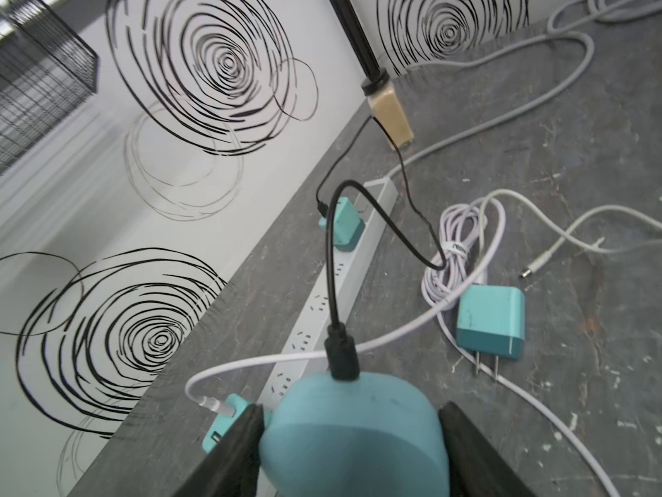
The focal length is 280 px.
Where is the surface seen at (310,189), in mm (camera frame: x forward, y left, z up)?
(576, 40, 113)

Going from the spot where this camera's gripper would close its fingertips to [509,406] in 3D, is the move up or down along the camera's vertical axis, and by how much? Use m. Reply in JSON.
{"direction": "down", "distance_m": 0.048}

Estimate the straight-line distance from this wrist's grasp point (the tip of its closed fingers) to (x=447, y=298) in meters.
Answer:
0.155

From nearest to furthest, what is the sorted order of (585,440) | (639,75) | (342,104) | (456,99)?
(585,440), (639,75), (456,99), (342,104)

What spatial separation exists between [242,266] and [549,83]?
0.546 metres

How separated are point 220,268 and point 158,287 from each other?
4.30 inches

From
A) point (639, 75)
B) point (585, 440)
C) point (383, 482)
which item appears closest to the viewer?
point (383, 482)

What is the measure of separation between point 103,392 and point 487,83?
30.93 inches

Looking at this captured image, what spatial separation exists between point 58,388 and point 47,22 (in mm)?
486

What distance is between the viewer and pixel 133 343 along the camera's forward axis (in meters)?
0.519

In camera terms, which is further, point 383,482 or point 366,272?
point 366,272

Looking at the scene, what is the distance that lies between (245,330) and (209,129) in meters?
0.365

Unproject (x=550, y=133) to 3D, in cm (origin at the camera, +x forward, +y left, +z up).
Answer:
(28.5, -23.7, 11.6)

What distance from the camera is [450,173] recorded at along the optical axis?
1.132ft

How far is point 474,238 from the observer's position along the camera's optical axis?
0.261 meters

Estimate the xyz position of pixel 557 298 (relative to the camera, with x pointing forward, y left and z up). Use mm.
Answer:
(195, -169, -35)

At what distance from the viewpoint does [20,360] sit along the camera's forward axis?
17.38 inches

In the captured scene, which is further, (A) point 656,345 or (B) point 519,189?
(B) point 519,189

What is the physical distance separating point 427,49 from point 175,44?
50.7cm

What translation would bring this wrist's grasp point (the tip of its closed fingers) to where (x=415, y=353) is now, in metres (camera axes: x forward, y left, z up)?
(0.144, -0.068, -0.035)

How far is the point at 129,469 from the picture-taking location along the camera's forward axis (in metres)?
0.393

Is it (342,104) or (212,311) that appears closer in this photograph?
(212,311)

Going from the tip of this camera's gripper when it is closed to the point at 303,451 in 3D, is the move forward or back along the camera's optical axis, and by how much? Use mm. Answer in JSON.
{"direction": "back", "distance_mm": 20}

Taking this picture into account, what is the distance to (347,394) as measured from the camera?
78 mm

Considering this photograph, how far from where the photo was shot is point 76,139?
1.466 feet

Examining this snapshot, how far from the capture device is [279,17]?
59.3 cm

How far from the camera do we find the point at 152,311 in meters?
0.531
